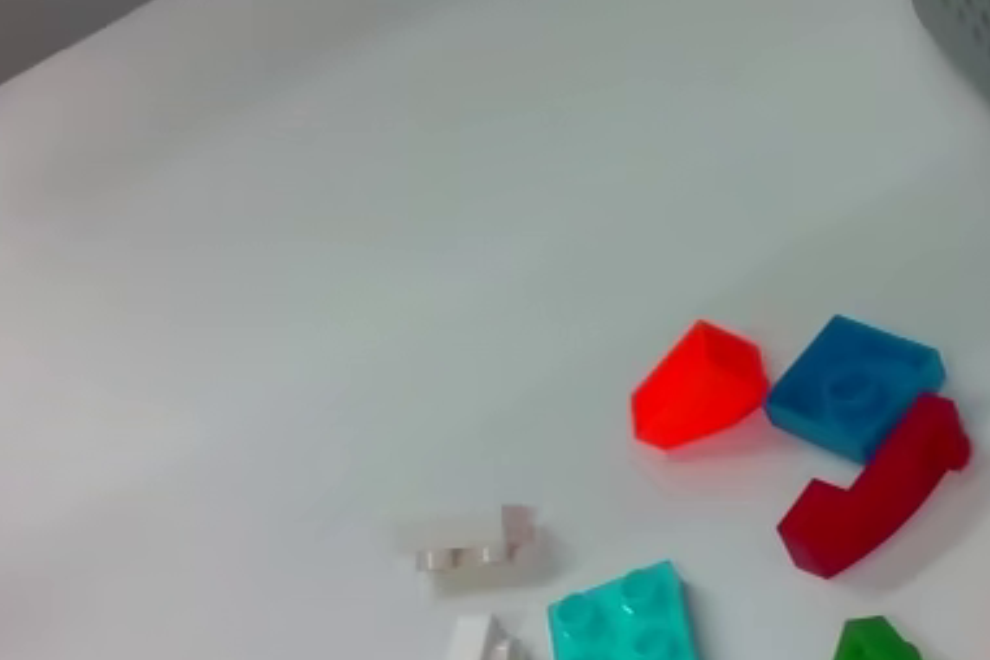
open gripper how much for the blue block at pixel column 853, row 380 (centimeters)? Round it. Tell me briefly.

Looks like 3 cm.

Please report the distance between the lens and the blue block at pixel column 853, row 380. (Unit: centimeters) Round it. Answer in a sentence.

It's about 38 cm away.

